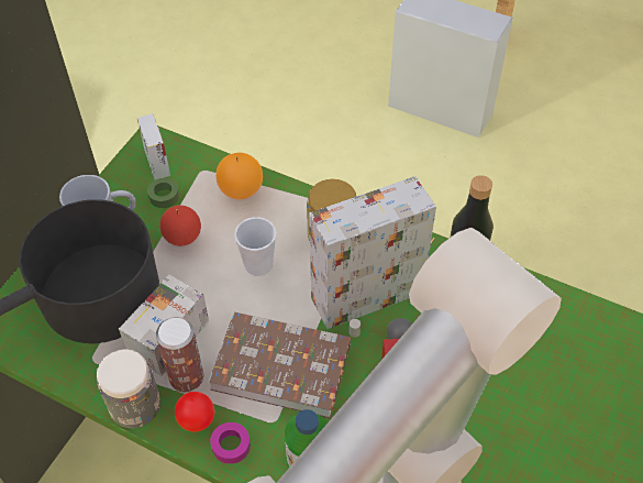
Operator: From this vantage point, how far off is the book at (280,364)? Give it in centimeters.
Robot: 132
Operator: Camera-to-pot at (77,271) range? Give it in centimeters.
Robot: 145
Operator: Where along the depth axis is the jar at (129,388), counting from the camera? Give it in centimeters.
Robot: 121
